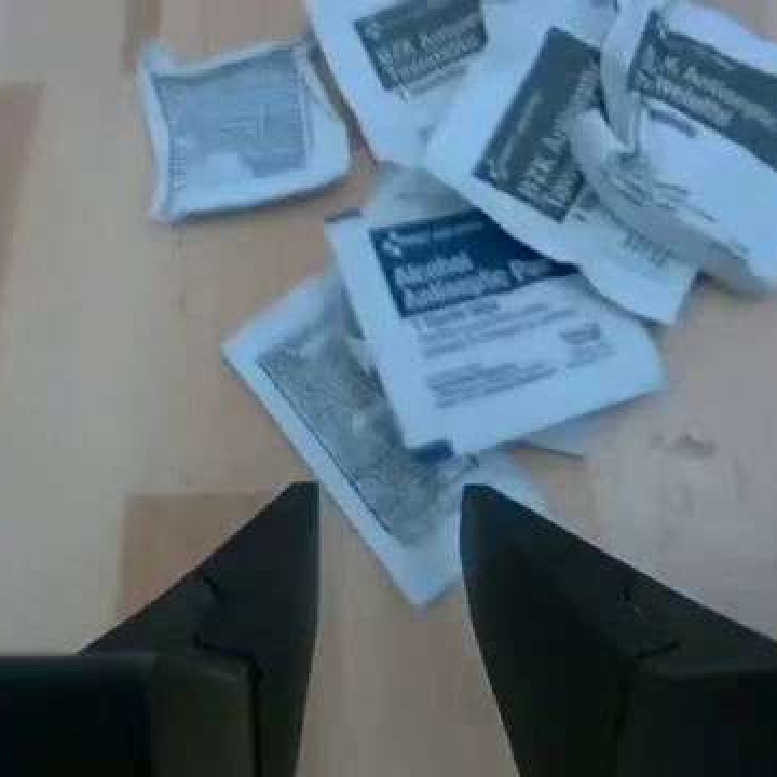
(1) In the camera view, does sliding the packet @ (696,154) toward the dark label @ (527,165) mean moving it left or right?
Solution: Left
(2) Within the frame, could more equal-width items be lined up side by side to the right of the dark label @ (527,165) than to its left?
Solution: No
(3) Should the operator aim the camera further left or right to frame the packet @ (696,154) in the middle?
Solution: Right
